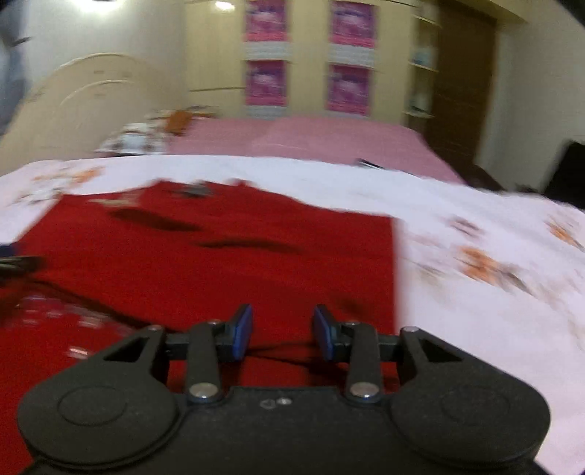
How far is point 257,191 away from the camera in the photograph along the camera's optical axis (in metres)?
0.29

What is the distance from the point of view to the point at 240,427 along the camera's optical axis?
0.05 m

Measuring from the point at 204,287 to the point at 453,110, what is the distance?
338.1 centimetres

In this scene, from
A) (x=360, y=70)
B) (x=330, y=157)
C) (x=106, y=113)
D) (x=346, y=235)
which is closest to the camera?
(x=346, y=235)

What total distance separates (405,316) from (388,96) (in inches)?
100.52

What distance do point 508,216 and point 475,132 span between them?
3229mm

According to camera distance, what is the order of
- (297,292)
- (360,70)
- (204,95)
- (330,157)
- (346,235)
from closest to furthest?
(297,292), (346,235), (330,157), (360,70), (204,95)

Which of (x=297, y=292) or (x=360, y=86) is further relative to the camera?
(x=360, y=86)

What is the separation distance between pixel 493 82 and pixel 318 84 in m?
2.12

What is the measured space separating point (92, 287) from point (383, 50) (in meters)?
2.62

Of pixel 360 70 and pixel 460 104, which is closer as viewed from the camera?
pixel 360 70

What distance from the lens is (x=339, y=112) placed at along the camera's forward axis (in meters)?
2.27

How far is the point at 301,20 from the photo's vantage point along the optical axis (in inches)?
67.75

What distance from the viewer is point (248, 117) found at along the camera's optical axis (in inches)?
94.11

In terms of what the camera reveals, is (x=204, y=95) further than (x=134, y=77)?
Yes

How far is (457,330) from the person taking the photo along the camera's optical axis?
17.2 cm

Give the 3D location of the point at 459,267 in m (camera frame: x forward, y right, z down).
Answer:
(0.225, 0.160, 0.012)

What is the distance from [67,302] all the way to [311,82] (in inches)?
99.28

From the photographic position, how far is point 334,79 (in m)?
2.06

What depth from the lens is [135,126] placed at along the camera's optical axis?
122.6 cm

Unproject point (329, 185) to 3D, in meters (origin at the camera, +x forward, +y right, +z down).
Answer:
(0.341, 0.050, -0.088)

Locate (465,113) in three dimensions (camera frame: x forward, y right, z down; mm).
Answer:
(2403, 2025, -1623)

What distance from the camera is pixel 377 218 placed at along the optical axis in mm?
260
